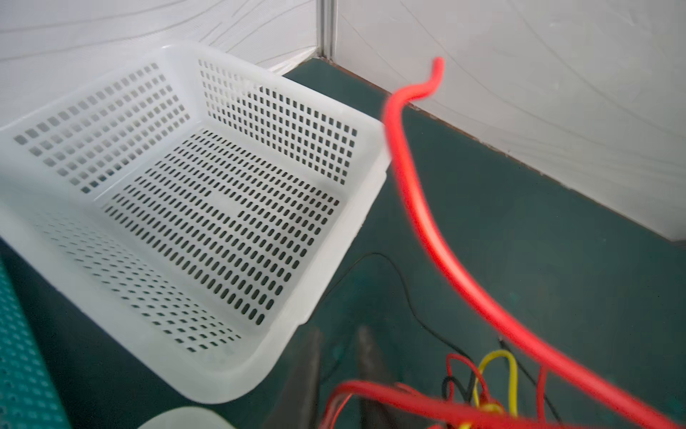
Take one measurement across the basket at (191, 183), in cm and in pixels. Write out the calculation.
Actual span ≈ 28.4 cm
Opposite edges: (97, 323), (246, 62)
Span in the image = √((246 - 97)² + (323 - 62)²) = 301 px
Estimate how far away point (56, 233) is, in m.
0.199
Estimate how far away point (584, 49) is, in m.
0.315
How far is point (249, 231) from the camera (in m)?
0.295
